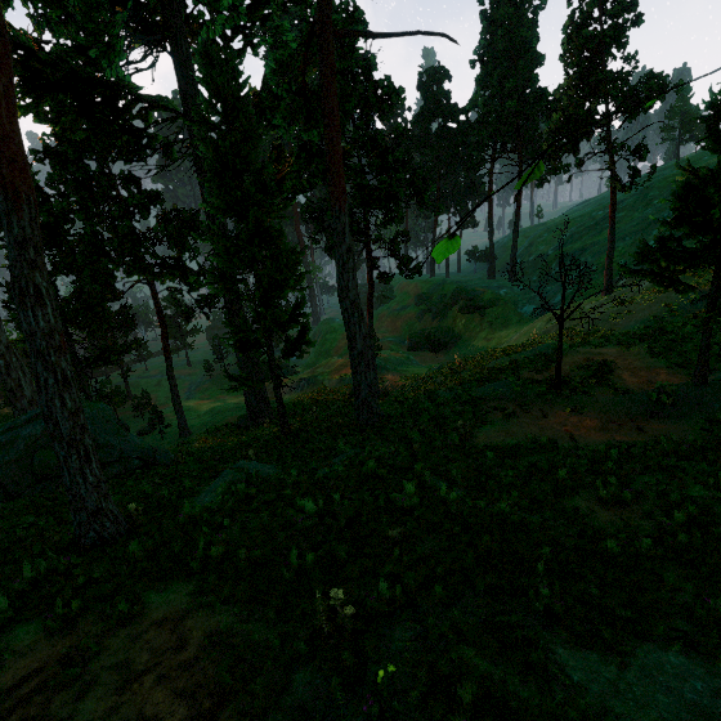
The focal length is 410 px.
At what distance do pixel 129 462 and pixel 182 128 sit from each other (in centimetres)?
2343

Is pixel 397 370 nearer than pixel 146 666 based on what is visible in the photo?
No

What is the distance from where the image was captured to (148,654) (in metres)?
5.86

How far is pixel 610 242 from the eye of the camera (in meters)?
34.9

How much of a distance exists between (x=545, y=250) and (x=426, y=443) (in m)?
61.3

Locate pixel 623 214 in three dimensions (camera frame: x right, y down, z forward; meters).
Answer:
(36.98, -20.42, 58.14)

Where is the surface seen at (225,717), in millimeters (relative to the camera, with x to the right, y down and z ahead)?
(-1595, 4252, 4788)

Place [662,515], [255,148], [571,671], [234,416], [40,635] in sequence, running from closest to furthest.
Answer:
1. [571,671]
2. [40,635]
3. [662,515]
4. [255,148]
5. [234,416]

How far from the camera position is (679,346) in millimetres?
18314

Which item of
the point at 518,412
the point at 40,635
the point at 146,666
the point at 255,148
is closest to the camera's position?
the point at 146,666

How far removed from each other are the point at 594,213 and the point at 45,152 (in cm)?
7029

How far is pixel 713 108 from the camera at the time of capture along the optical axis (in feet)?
37.8

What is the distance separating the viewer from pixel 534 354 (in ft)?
70.8

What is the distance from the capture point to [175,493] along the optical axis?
43.4ft

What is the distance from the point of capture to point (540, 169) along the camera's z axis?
1734 mm

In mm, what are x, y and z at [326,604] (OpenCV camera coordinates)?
(-430, 3109, 5157)

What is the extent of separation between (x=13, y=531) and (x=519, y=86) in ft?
203

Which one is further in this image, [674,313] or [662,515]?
[674,313]

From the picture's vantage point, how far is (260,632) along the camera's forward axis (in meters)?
5.75

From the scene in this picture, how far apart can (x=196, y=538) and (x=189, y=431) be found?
32777 mm

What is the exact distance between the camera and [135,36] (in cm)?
899

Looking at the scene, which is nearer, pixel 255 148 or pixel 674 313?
pixel 255 148

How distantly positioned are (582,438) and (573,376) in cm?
552
